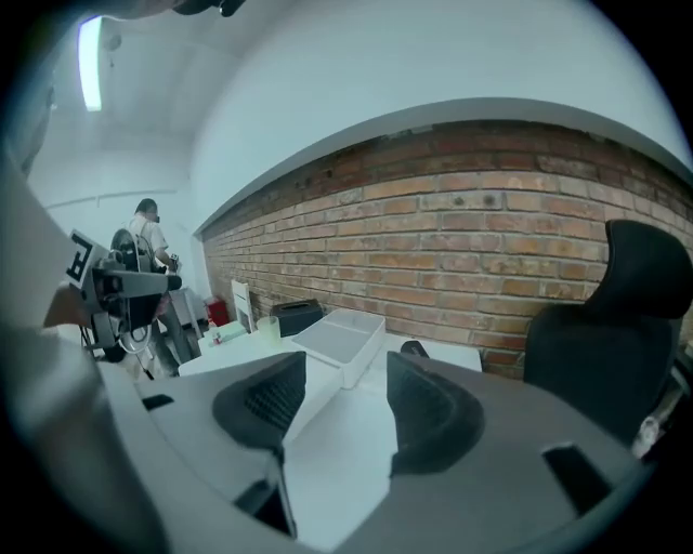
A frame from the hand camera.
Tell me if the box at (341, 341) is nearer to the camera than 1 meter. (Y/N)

Y.

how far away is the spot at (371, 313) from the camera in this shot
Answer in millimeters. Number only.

607

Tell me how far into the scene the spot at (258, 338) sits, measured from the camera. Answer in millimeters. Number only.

572

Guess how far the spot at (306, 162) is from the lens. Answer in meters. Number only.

0.567

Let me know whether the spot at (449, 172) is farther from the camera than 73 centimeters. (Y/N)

N.

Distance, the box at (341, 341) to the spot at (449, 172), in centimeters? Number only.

56.2

